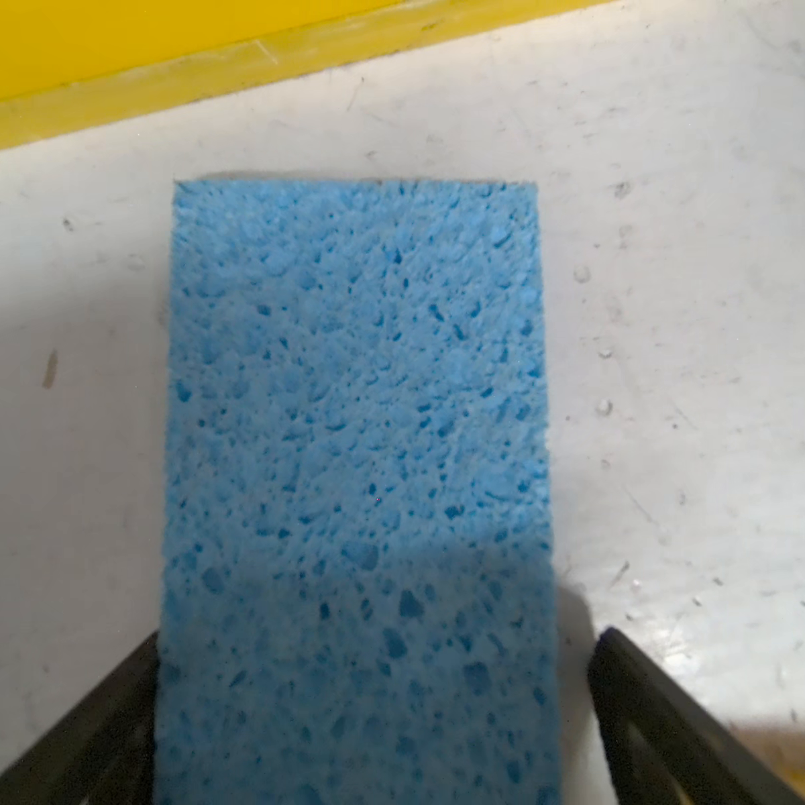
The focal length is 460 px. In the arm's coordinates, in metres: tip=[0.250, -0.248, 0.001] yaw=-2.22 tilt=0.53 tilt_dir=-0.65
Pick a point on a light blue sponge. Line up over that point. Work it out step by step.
Light blue sponge: at (353, 419)
Spot straight below the gripper: (378, 646)
Gap right in the image ≈ -0.004 m
Gap up in the image ≈ 0.046 m
Image right, in the arm's axes = (cos(yaw), sin(yaw)) = (cos(-2.22), sin(-2.22)) = (-0.605, -0.797)
Image up, in the arm's axes = (-sin(yaw), cos(yaw)) = (0.797, -0.605)
Move = gap right × image right + gap up × image up = -0.004 × (-0.605, -0.797) + 0.046 × (0.797, -0.605) = (0.039, -0.025) m
Goal = tip + move = (0.250, -0.248) + (0.039, -0.025) = (0.289, -0.273) m
Length of the move = √(0.039² + (-0.025)²) = 0.046 m
Lined up to begin with (within 0.02 m)? 0.046 ≥ 0.02, so no
